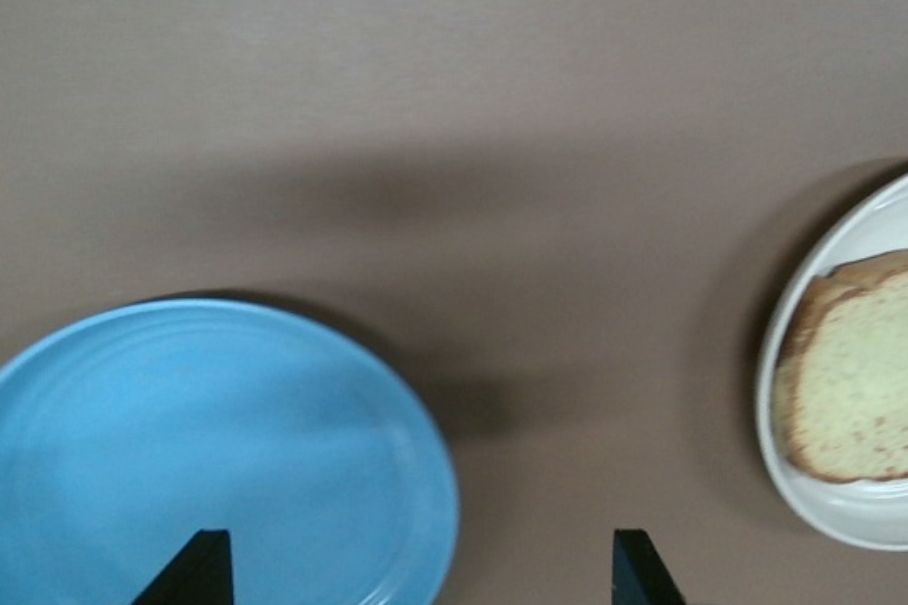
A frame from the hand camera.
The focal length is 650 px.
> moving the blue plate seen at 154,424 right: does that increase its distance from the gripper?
No.
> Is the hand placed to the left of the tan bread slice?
Yes.
